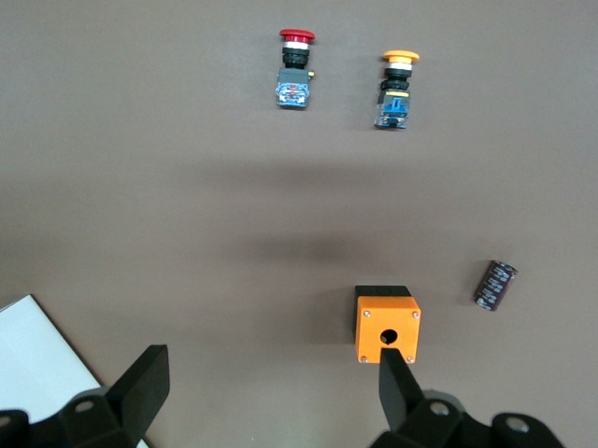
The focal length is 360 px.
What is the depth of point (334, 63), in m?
0.41
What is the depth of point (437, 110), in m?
0.42
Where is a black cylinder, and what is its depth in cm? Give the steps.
Position in the image: (494, 283)
Opposite edges: (481, 307), (506, 263)
Apparent span = √((506 − 481)² + (307 − 263)²) = 51 px
Actual span ≈ 6.6 cm
Distance = focal length × actual span / apparent span = 360 × 6.6 / 51 = 46.6 cm
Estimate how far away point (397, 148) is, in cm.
43.7
